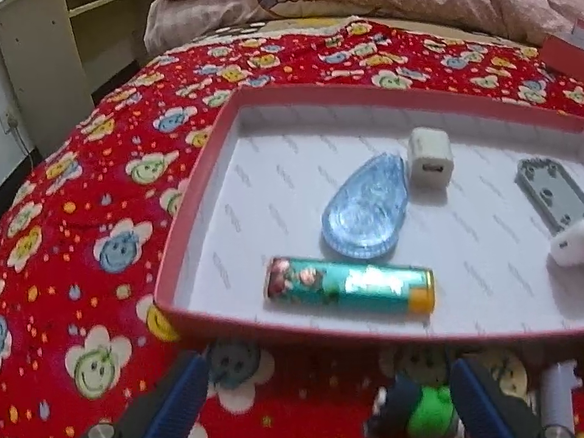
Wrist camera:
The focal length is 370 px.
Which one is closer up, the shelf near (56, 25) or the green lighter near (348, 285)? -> the green lighter
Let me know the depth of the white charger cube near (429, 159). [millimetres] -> ~205 millimetres
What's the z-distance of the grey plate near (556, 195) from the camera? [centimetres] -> ~21.4 centimetres
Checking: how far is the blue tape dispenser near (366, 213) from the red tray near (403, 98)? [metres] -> ~0.105 metres
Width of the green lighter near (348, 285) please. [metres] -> ~0.021 metres
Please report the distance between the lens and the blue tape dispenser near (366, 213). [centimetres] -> ~19.7 centimetres
